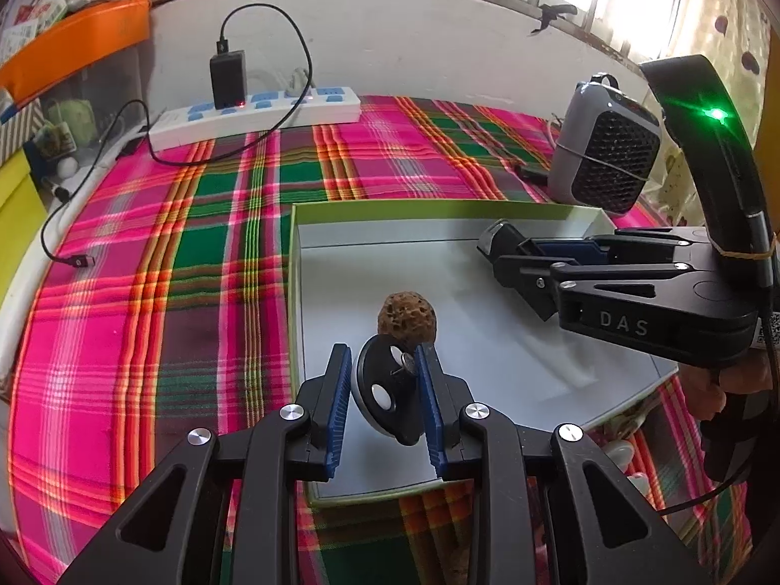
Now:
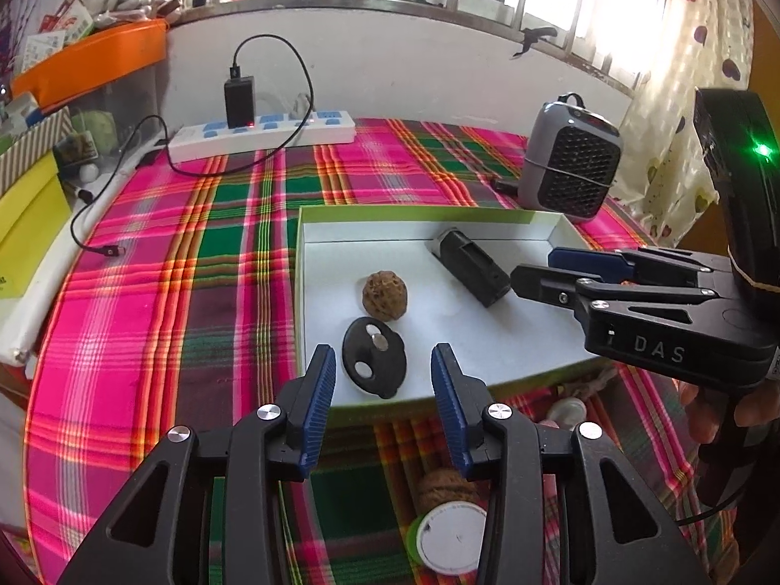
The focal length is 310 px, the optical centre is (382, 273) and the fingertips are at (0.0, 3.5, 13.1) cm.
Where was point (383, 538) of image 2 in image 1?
out of view
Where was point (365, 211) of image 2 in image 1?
[372, 206]
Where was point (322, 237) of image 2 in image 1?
[320, 241]
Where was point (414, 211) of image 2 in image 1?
[431, 205]
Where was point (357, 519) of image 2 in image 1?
out of view
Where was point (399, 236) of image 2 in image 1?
[414, 236]
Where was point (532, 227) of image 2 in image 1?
[568, 224]
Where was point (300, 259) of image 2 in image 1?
[294, 271]
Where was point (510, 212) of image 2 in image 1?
[544, 206]
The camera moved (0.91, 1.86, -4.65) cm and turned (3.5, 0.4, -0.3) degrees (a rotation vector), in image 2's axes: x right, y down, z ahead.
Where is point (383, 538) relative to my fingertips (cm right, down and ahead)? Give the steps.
Same point in image 1: out of view, so can't triangulate
Estimated depth ~ 10.7 cm
Right of the camera ~ 0.1 cm
Down from the camera ~ 12.5 cm
Offset = (right, down, depth) - fingertips = (0.1, 12.5, 10.7) - (0.0, 3.5, 13.1) = (0.1, 9.0, -2.4) cm
Between the fingers? no
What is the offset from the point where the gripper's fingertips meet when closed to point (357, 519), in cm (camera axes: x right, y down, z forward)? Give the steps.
Same point in image 1: out of view, so can't triangulate
Estimated depth ~ 11.3 cm
Right of the camera ~ -1.2 cm
Down from the camera ~ 11.7 cm
Offset = (right, down, depth) - fingertips = (-1.2, 11.7, 11.3) - (0.0, 3.5, 13.1) = (-1.2, 8.2, -1.8) cm
Between the fingers? no
